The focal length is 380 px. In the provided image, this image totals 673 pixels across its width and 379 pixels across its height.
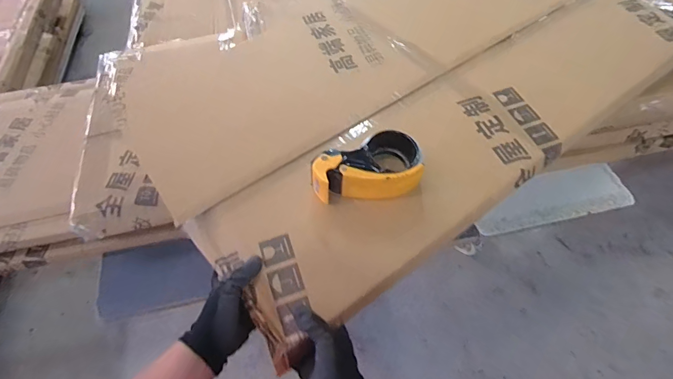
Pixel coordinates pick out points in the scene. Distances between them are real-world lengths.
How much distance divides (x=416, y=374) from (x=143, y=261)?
3.228 ft

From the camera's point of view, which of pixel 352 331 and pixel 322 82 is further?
pixel 352 331

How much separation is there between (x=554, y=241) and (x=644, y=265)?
1.153 ft

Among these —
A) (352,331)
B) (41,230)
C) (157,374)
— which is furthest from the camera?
(352,331)

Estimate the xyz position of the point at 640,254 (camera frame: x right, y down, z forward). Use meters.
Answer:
(1.229, 0.262, 1.545)

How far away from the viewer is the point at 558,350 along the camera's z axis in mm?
1355

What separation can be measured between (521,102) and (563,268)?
1.08 m

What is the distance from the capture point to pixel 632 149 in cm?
95.0

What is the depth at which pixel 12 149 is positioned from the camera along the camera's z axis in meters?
0.91

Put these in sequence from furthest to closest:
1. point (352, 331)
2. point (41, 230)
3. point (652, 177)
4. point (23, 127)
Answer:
1. point (652, 177)
2. point (352, 331)
3. point (23, 127)
4. point (41, 230)

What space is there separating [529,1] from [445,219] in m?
0.62

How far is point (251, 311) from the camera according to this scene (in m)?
0.50

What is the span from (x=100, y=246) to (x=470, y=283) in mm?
1243

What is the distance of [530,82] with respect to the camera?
2.355 ft

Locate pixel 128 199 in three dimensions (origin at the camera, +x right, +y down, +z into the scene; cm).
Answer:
(-40.2, 2.0, 73.9)

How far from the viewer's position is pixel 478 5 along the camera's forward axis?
88.2cm

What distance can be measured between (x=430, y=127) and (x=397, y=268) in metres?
0.26

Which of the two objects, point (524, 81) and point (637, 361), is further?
point (637, 361)

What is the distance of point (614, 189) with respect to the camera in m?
0.90

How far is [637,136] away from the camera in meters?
0.93

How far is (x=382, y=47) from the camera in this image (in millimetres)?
779

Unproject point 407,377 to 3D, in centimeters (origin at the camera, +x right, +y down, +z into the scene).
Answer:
(25.0, 65.7, 134.0)
